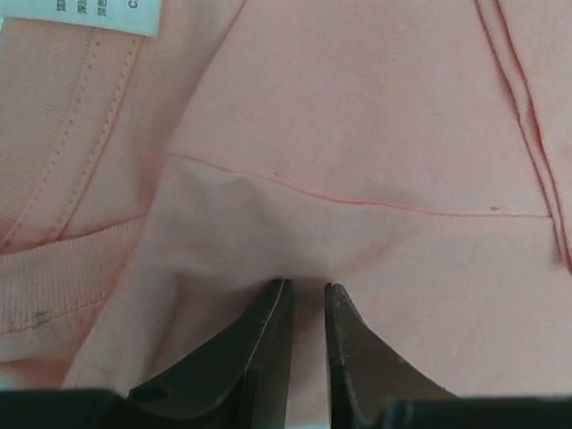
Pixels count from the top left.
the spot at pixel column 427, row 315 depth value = 167 mm
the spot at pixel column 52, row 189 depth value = 129 mm
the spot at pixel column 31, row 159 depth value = 126 mm
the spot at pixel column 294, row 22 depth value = 133 mm
